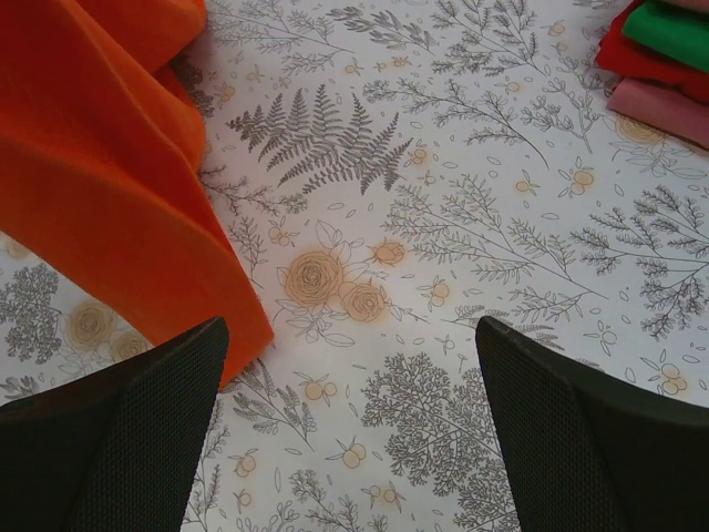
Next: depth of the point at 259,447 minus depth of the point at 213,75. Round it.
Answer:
Approx. -5 inches
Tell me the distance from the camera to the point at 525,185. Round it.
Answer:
Approx. 12 inches
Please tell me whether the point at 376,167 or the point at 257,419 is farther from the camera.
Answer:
The point at 376,167
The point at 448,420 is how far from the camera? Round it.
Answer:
Approx. 10 inches
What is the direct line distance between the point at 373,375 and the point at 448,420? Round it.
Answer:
Approx. 2 inches
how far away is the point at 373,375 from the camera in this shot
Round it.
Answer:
Approx. 11 inches
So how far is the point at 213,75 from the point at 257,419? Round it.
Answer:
Approx. 12 inches
